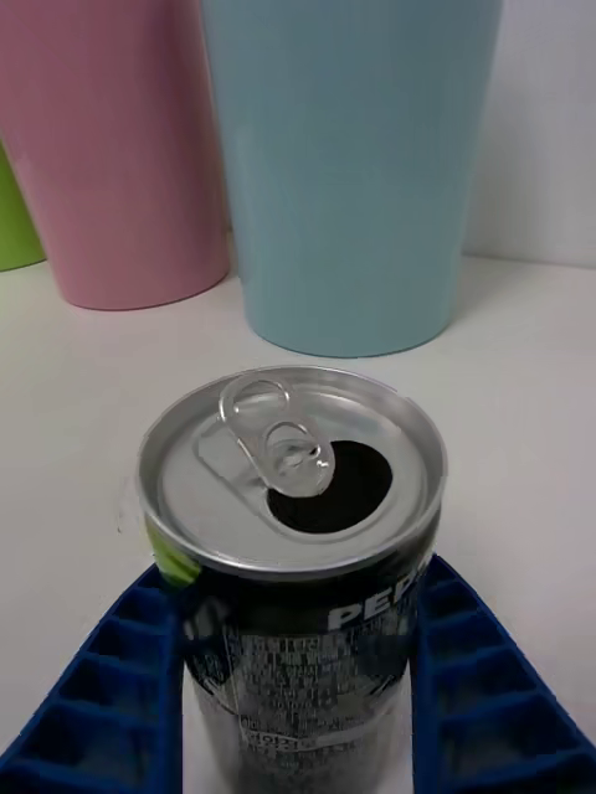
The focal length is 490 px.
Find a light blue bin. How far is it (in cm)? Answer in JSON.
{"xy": [348, 164], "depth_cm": 23.9}
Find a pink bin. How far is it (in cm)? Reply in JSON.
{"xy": [112, 142], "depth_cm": 31.2}
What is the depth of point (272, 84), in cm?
22.5
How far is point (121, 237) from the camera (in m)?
0.346
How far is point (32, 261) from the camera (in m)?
0.471
